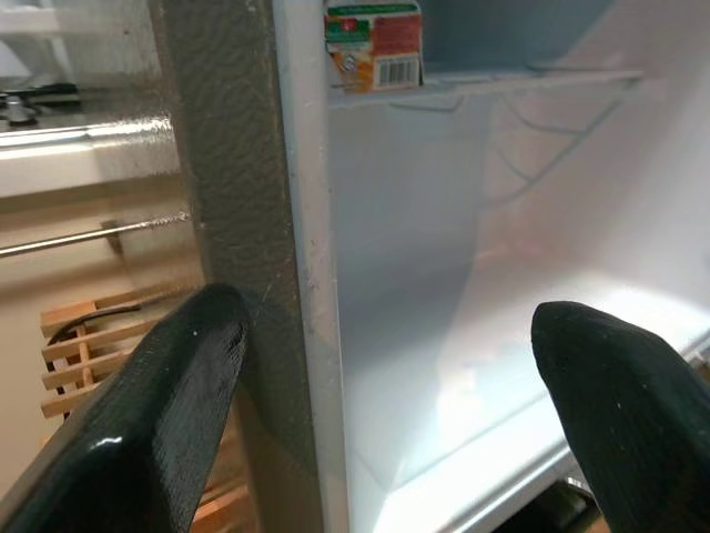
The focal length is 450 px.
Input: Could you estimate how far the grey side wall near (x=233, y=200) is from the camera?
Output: 9.1 cm.
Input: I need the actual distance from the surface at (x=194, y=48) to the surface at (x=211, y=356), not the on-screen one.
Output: 5.3 cm.
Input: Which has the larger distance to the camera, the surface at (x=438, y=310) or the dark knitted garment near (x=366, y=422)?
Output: Not in this picture.
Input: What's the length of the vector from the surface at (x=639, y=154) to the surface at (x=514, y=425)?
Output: 25.6 cm.
